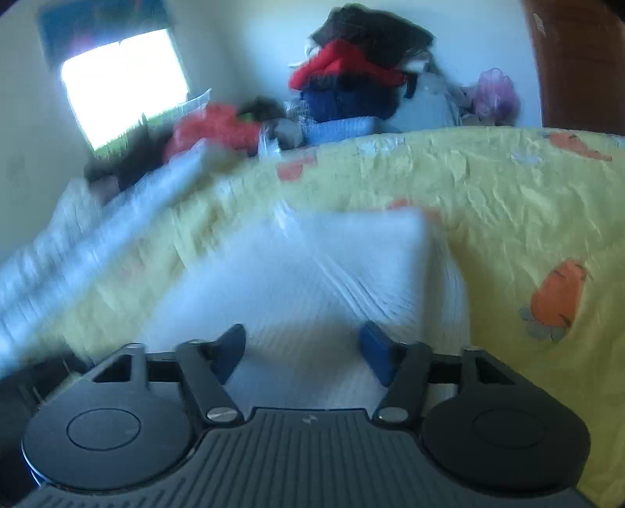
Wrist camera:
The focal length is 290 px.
[request] i need the depth for point (522, 186)
No need to be exact. Use a full sentence.
[reply] The estimated depth of point (522, 186) from the camera is 0.3 meters.
[request] Can you measure point (255, 69) to point (402, 195)? No need to be exact. Use a full sentence.
[reply] Point (402, 195) lies at a distance from point (255, 69) of about 3.0 meters.
[request] In this picture, how far from the camera is point (123, 63)? No need to be exact. Use a full sentence.
[reply] The distance between the lens and point (123, 63) is 1.7 meters.
[request] Tell me if point (365, 58) is nearer to the camera than 1 meter. (Y/N)
[reply] N
[request] Point (186, 65) is how far from the camera? No need to be exact. Use a full sentence.
[reply] The camera sees point (186, 65) at a depth of 2.1 meters.
[request] depth from camera for point (391, 260)
No need to be exact. Use a full sentence.
[reply] From the look of it, point (391, 260) is 0.2 meters from the camera.
[request] distance camera point (402, 195)
No need to be exact. Use a full sentence.
[reply] The distance between the lens and point (402, 195) is 0.4 meters.
[request] For this image, determine the depth of point (255, 69). No need to be exact. Use a full sentence.
[reply] The depth at point (255, 69) is 2.5 meters.
